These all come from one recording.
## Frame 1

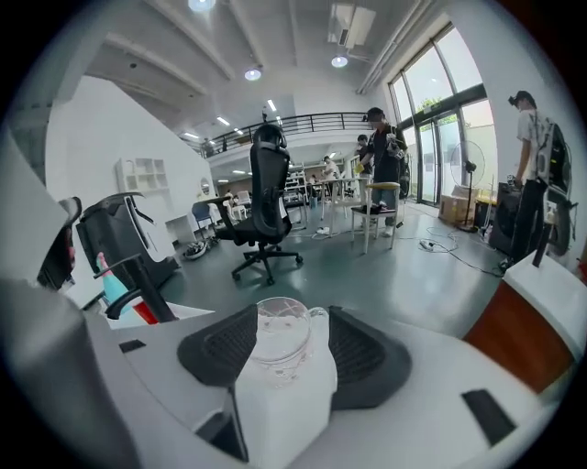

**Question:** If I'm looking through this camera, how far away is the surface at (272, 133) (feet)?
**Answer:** 2.6 ft

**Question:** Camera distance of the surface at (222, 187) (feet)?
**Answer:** 21.2 ft

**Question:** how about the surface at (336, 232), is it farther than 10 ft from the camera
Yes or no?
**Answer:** no

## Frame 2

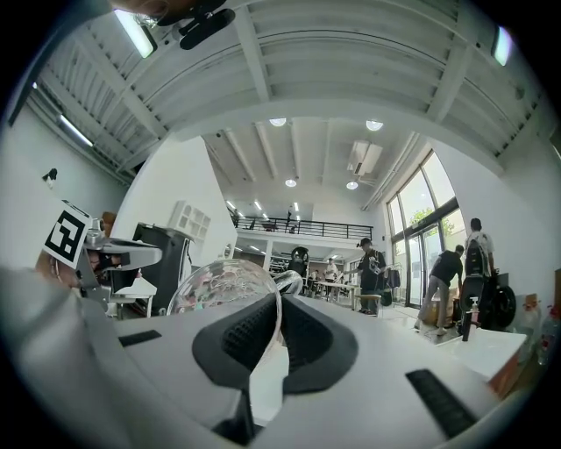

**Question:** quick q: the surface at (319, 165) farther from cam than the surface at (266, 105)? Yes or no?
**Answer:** yes

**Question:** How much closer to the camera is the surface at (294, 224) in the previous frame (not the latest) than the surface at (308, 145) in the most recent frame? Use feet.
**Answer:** 8.4 ft

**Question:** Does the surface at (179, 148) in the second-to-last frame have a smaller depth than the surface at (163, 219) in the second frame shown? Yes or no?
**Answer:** no

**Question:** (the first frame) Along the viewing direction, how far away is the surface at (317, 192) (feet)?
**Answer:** 16.2 ft

